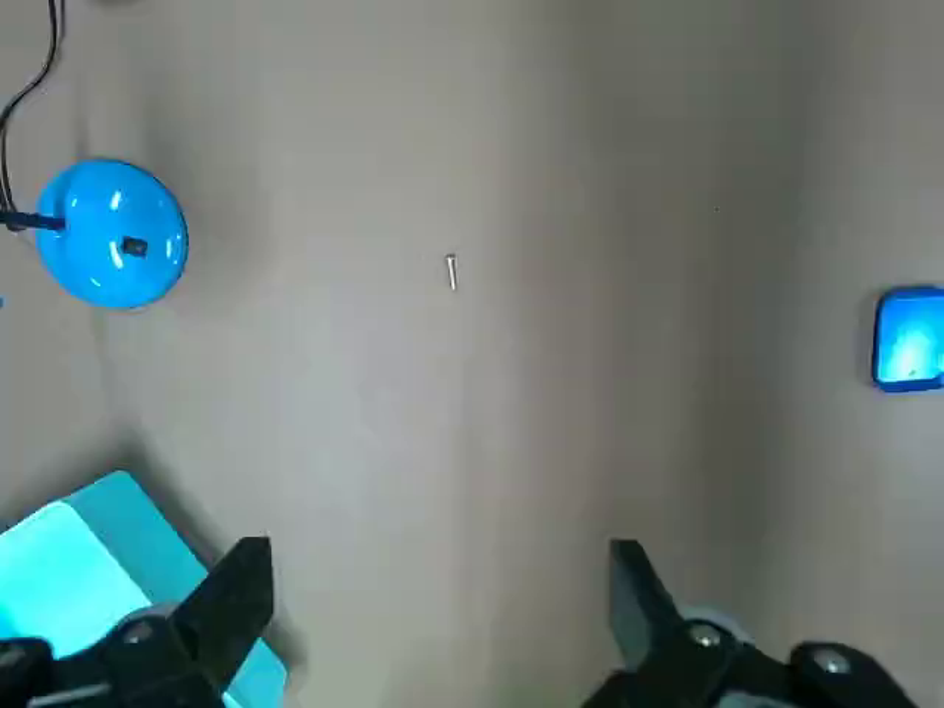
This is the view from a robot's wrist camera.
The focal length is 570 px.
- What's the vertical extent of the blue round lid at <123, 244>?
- It's 2.9 cm tall.
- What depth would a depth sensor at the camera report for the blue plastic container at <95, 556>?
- 60.2 cm from the camera.
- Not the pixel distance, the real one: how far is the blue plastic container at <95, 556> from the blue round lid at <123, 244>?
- It's about 33.3 cm.
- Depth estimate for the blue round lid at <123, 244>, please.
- I'd say 53.5 cm.
